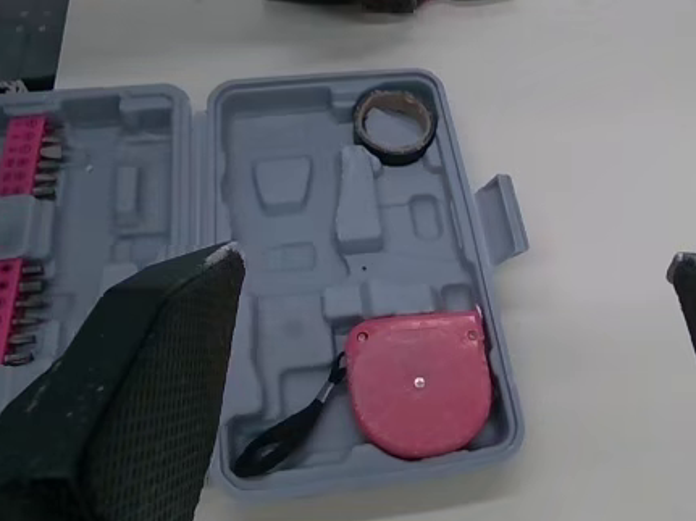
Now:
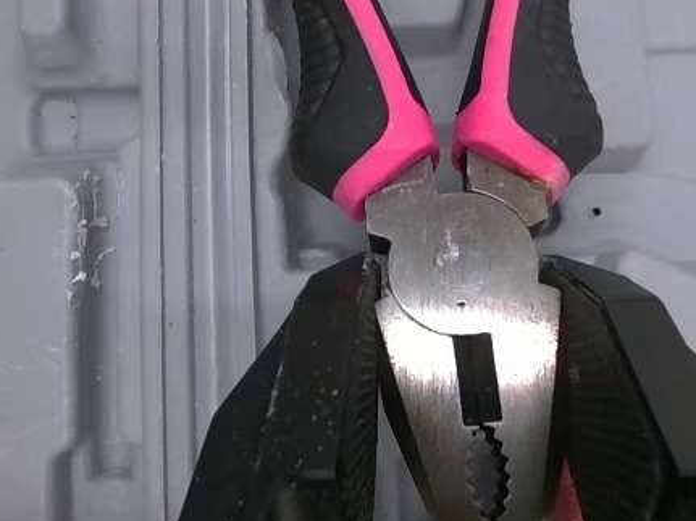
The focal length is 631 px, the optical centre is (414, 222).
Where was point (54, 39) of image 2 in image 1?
[128, 213]
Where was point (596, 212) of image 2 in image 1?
[364, 268]
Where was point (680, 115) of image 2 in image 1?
[398, 229]
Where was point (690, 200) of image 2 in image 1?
[404, 261]
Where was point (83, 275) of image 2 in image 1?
hidden
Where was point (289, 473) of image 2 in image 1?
on the gripper
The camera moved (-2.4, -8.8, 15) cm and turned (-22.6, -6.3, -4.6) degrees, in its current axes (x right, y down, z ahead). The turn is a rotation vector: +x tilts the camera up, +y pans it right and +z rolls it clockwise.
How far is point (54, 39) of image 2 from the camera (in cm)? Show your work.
Same point in image 1: (128, 213)
Lens distortion: small
Without the rotation = (128, 213) rotated by (22.6, 6.3, 4.6) degrees = (198, -67)
Shift in x = 198 - 54 = 144 px
Pixels from centre = 198 - 414 = -216 px
Depth = (focal length * move right - pixels from centre * move ahead) / shift = (631 * (-2.4) - (-216) * 15) / 144 = (-1514.4 - (-3240)) / 144 = 1725.6 / 144 = 12.0 cm
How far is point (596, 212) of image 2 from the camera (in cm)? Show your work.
Same point in image 1: (364, 268)
Lens distortion: small
Without the rotation = (364, 268) rotated by (22.6, 6.3, 4.6) degrees = (440, 10)
Shift in y = 10 - 212 = -202 px
Pixels from centre = 10 - 222 = -212 px
Depth = (focal length * move down - pixels from centre * move ahead) / shift = (631 * (-8.8) - (-212) * 15) / (-202) = (-5552.8 - (-3180)) / (-202) = -2372.8 / (-202) = 11.7 cm
